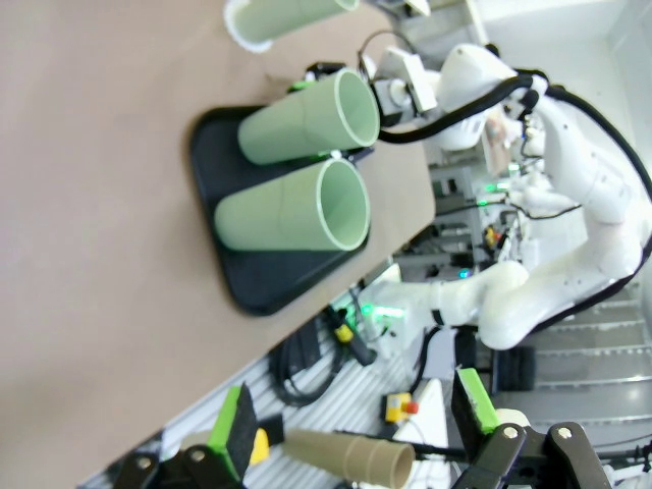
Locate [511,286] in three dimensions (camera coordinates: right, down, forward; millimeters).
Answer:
(406, 79, 738)

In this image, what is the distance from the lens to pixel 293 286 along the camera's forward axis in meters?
0.515

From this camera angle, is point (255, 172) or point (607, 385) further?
point (607, 385)

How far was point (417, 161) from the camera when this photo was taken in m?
0.926

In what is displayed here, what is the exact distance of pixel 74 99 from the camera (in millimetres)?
275

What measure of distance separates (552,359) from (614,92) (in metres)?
3.078

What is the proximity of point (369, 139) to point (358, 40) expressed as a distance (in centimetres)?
47.5

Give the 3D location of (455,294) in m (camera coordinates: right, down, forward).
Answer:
(0.306, 0.104, 0.835)

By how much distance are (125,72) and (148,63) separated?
0.104ft

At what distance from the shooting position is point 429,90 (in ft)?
1.507

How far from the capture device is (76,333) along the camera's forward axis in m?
0.275

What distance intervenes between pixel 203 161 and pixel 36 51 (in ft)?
0.762

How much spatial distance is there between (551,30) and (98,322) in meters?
4.427

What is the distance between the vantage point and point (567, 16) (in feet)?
8.597

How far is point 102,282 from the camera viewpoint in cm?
30.1

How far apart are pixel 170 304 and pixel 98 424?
148 millimetres

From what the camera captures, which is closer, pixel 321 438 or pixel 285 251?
pixel 285 251

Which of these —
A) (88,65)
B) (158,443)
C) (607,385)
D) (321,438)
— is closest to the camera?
(88,65)

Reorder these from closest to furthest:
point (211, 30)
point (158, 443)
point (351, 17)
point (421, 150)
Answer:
point (211, 30), point (158, 443), point (351, 17), point (421, 150)

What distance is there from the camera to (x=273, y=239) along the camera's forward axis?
0.362m

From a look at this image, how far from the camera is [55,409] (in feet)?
0.803

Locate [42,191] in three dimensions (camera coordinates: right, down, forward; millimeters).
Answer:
(-249, -52, 254)

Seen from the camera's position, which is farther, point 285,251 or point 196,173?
point 285,251
